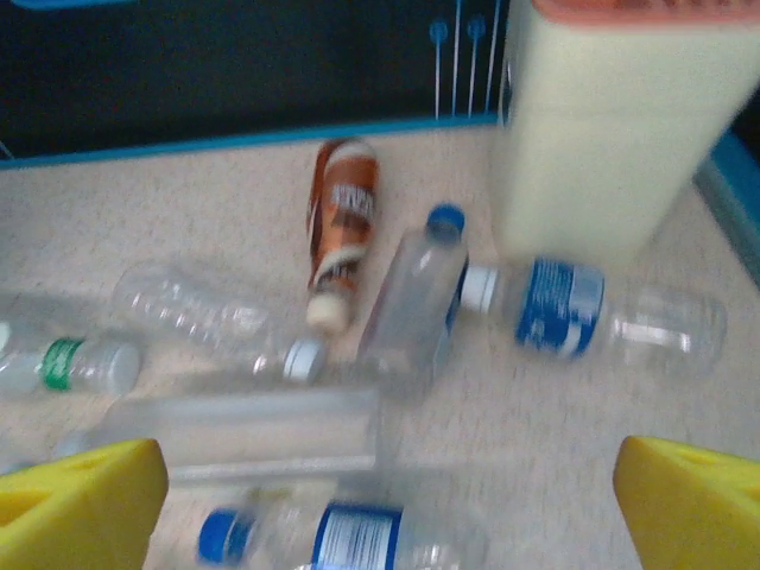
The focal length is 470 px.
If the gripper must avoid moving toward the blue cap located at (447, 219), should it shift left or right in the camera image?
left
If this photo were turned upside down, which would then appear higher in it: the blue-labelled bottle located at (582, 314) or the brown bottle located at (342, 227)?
the blue-labelled bottle
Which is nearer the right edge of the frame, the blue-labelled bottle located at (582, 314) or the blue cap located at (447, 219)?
the blue-labelled bottle
